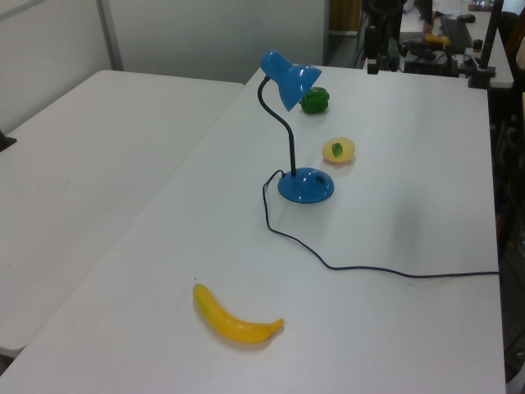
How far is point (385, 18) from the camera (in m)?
0.98
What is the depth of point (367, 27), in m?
0.95
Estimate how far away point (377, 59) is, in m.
0.99
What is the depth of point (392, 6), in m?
0.94
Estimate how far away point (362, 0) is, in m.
0.96
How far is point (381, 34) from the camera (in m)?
0.98
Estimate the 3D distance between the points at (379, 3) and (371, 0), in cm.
1.7
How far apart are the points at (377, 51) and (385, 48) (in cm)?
11.2
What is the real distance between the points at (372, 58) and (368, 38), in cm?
4.8
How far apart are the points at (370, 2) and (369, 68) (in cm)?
12.4
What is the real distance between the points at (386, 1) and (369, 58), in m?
0.11
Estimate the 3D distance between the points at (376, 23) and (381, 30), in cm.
1.7
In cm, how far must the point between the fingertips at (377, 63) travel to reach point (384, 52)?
4.3
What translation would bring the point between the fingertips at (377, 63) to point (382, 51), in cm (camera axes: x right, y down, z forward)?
1.6, -3.3, 2.4
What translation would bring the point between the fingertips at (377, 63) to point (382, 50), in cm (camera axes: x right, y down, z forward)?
1.6, -3.4, 2.3
